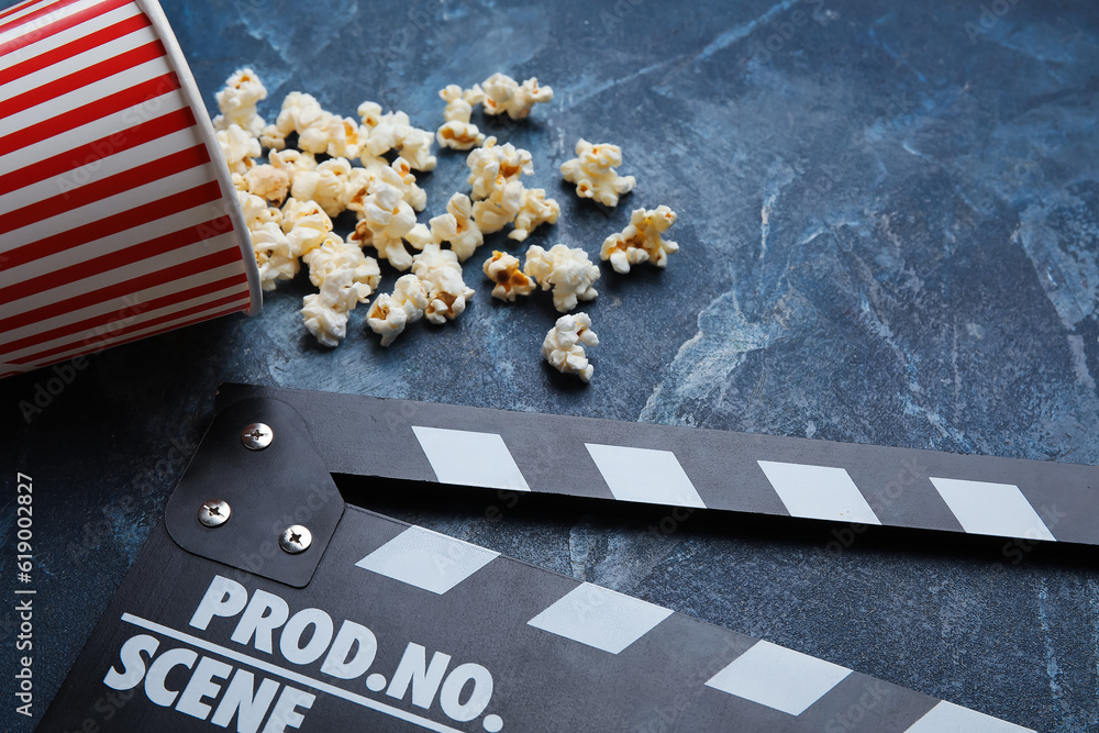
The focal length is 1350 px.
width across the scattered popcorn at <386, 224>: 0.022 m
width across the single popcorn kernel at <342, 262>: 0.025 m
